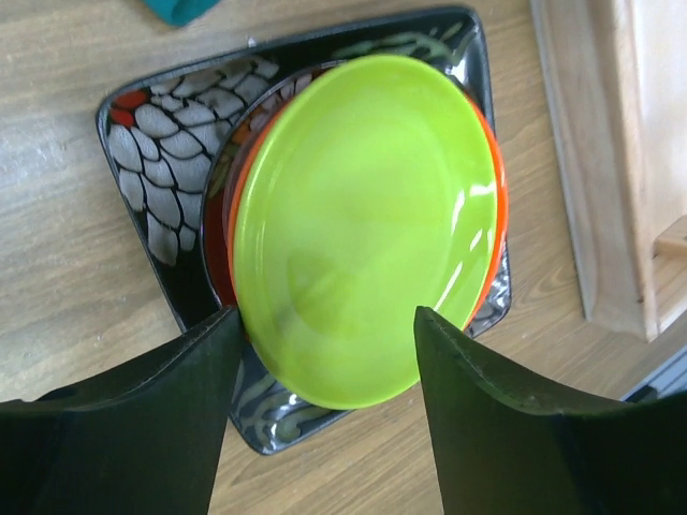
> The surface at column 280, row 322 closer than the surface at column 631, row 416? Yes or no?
no
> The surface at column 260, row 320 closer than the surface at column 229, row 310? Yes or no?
no
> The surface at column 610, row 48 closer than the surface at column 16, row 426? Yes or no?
no
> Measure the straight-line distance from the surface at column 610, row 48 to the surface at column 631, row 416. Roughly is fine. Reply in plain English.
It's about 11 inches.
